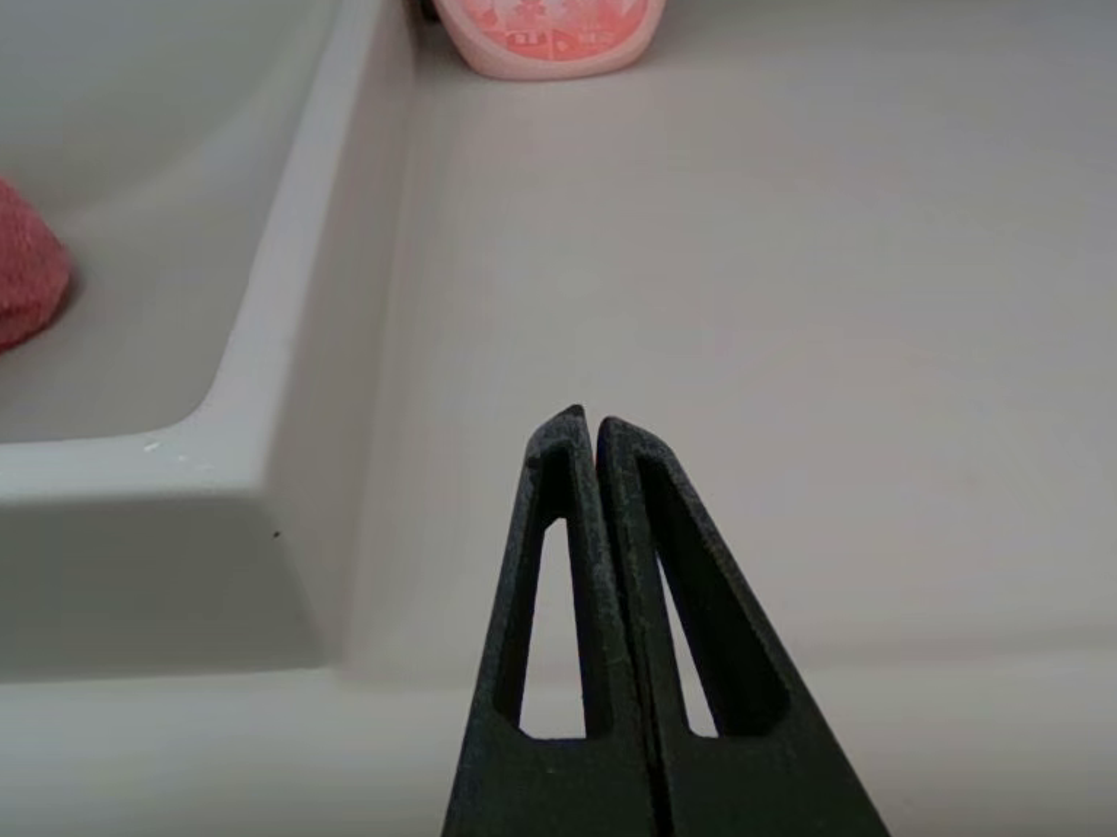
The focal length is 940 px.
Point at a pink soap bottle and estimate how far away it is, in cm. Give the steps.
Location: (551, 18)
Endpoints: (443, 18), (658, 18)
Size in the image = 658 − 443 = 215 px
Actual size ≈ 9.1 cm
Depth = focal length × actual size ÷ size in the image = 940 × 9.1 ÷ 215 = 39.8 cm
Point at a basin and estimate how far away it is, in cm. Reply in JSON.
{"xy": [66, 516], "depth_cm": 16.9}
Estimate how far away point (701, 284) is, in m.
0.301
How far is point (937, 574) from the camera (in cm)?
22.1
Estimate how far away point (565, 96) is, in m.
0.394
